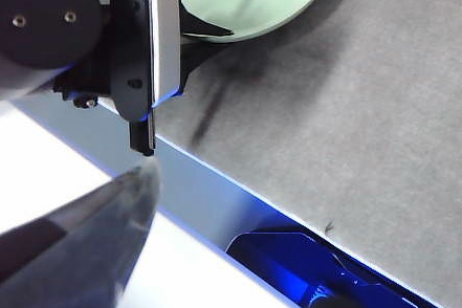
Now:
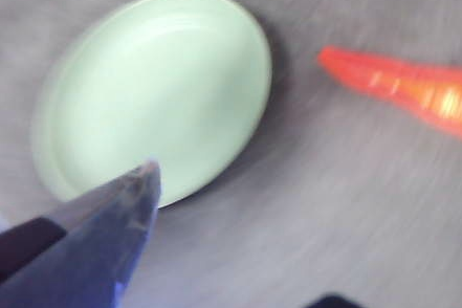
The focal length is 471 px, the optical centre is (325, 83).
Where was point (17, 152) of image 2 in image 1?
hidden
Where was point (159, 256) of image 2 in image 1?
[263, 112]
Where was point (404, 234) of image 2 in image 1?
out of view
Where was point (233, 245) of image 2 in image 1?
[325, 95]
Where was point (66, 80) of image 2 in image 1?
out of view
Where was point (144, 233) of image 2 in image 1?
on the gripper
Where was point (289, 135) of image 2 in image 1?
[362, 3]
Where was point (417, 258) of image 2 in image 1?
out of view
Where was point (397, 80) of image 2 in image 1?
out of view
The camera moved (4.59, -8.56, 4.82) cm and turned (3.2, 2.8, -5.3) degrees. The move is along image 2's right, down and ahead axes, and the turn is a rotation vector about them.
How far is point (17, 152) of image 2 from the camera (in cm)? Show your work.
Match in image 1: hidden, so can't triangulate
Depth ≈ 41.5 cm
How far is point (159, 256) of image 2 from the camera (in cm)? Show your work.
Match in image 1: (263, 112)
Lens distortion: small
With the camera's turn undone = (263, 112) rotated by (-3.2, -2.8, 5.3) degrees = (235, 132)
Parallax in y = 132 − 256 = -124 px
Pixels from centre = 132 − 83 = 49 px
Depth = (focal length × move down − pixels from centre × move ahead) / parallax = (471 × (-8.56) − 49 × 4.82) / (-124) = (-4031.76 − 236.18) / (-124) = -4267.94 / (-124) = 34.4 cm
